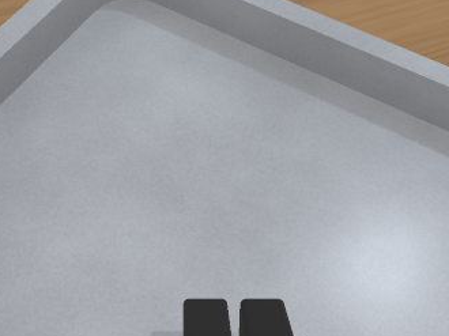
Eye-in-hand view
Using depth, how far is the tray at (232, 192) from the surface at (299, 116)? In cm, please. Approximately 3.4 cm.
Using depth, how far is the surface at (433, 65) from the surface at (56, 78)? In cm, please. Approximately 10.6 cm.
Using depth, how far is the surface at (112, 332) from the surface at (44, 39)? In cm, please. Approximately 8.7 cm.
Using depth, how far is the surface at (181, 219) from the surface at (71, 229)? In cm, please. Approximately 2.7 cm.
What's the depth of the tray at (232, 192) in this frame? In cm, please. Approximately 16.8 cm.
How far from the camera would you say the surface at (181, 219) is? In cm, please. Approximately 16.1 cm.
